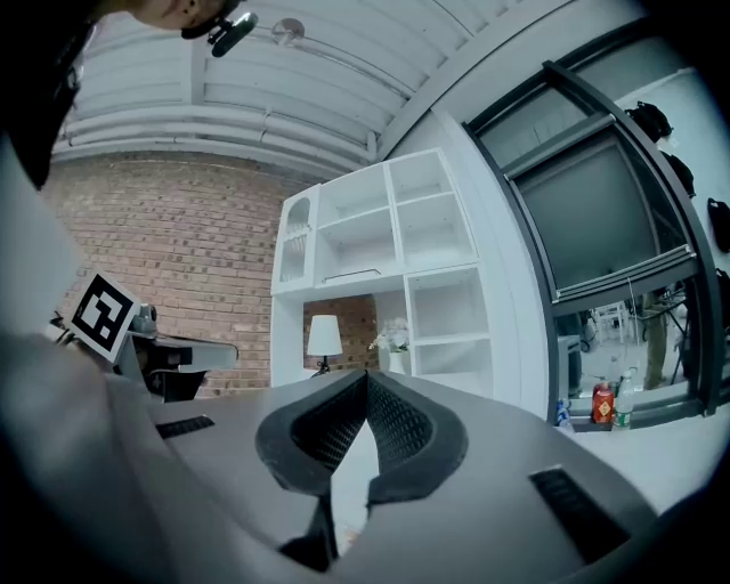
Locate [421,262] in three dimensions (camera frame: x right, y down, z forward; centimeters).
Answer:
(28.6, -12.4, 86.2)

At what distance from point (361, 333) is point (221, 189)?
5.376ft

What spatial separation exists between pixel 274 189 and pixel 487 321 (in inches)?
67.39

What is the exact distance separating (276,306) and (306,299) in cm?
18.5

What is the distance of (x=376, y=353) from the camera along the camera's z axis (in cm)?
140.1

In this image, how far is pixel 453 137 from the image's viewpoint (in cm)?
84.2

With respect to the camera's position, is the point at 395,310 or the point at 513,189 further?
the point at 395,310

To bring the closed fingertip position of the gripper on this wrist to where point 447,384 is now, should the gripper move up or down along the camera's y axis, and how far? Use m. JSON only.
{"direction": "down", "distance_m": 0.370}

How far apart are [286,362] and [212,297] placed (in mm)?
646

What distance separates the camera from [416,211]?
0.753m

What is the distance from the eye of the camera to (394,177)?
0.879 m

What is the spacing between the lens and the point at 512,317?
57.2 centimetres

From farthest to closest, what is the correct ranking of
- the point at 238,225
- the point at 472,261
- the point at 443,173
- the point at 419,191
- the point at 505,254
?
the point at 238,225, the point at 419,191, the point at 443,173, the point at 505,254, the point at 472,261

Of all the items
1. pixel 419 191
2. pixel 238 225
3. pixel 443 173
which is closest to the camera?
pixel 443 173

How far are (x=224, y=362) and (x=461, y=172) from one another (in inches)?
48.08

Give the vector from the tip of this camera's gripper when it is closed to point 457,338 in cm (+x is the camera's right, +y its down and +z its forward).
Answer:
(30.6, 11.4, 40.6)

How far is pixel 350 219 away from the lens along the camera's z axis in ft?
2.648

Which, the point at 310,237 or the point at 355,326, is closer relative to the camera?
the point at 310,237

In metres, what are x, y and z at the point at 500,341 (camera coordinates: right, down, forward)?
(0.560, 0.228, 0.600)

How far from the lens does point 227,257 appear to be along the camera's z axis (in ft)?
3.269

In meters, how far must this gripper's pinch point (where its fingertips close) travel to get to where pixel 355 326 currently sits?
1.287

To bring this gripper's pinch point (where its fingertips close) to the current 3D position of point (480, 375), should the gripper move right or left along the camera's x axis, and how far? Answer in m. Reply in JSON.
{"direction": "right", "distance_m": 0.494}

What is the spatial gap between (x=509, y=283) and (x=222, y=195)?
1907 millimetres

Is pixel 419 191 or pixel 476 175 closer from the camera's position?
pixel 476 175

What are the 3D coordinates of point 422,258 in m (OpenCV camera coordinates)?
(0.293, -0.148, 0.864)

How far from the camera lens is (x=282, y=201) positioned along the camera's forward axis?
51.14 inches

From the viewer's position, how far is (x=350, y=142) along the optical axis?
4.887 ft
